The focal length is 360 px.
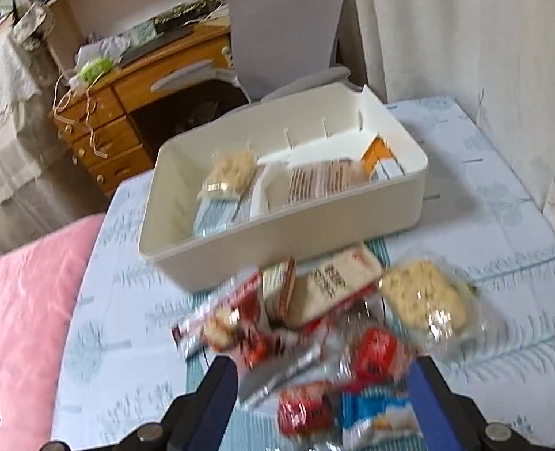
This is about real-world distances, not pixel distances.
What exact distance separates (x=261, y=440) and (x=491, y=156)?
0.46 metres

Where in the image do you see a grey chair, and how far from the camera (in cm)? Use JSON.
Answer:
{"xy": [287, 18], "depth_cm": 85.0}

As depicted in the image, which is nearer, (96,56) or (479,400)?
(479,400)

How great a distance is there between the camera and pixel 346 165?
42.5cm

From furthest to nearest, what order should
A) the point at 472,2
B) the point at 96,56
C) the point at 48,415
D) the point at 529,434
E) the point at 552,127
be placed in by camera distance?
the point at 96,56, the point at 48,415, the point at 472,2, the point at 552,127, the point at 529,434

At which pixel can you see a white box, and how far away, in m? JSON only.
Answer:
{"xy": [276, 243], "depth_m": 0.360}

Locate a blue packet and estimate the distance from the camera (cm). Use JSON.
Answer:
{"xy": [373, 413], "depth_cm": 24.0}

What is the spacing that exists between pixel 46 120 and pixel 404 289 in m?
1.63

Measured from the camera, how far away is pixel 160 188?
0.46 meters

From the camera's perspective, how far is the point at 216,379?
10.2 centimetres

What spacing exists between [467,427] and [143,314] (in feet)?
1.36

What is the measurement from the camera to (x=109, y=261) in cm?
51.3

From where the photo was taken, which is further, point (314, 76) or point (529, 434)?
point (314, 76)

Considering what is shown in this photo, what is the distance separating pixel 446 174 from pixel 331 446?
1.168 ft

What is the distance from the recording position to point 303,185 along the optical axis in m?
0.41

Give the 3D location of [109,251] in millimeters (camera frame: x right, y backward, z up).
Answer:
(-276, -530, -35)

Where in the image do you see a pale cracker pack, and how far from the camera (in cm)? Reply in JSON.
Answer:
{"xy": [428, 303], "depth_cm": 26.9}

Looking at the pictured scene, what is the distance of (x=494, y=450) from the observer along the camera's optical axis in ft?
0.19

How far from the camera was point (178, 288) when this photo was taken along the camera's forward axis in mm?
425

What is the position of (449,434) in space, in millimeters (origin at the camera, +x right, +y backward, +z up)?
(41, -68, -51)

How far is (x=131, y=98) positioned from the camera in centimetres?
124.1
